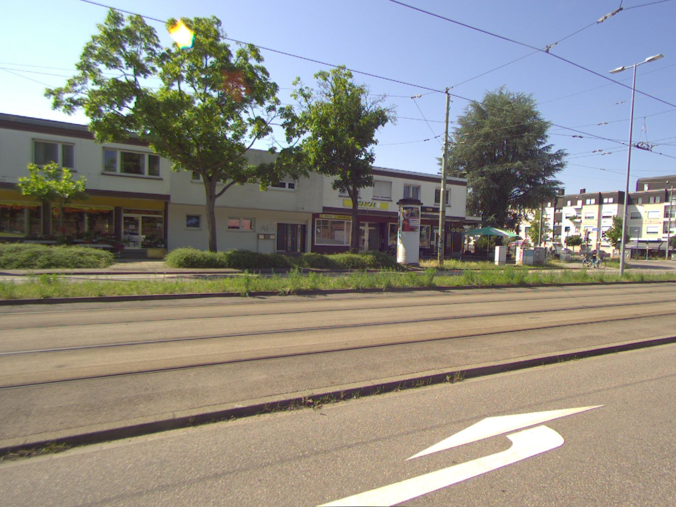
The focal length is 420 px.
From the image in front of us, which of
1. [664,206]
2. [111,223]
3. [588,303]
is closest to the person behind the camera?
[588,303]

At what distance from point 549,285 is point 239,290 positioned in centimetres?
1138

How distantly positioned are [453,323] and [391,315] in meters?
1.26

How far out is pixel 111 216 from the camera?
1048 inches

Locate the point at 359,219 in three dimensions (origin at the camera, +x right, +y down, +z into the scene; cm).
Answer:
(188, -280, 3533)

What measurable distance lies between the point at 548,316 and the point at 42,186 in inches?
875

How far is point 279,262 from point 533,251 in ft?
71.2

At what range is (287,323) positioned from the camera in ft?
24.3

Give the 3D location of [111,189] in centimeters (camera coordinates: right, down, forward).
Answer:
(-1289, -354, 2479)

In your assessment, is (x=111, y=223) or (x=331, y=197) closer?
(x=111, y=223)

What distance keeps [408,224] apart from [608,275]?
1113cm

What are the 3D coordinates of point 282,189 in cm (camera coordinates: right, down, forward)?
(-381, -425, 2908)

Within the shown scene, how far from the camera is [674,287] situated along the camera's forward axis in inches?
647

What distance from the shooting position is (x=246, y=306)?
29.6 ft

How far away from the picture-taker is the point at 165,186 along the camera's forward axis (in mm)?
25988

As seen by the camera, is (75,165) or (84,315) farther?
(75,165)

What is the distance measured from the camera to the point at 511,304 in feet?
33.9

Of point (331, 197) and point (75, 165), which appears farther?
point (331, 197)

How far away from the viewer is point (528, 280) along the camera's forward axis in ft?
51.1

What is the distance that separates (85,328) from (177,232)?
74.1 feet

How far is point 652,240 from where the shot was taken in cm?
7314

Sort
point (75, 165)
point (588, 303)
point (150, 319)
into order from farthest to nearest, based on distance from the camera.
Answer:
point (75, 165)
point (588, 303)
point (150, 319)

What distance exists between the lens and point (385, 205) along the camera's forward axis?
32928 millimetres
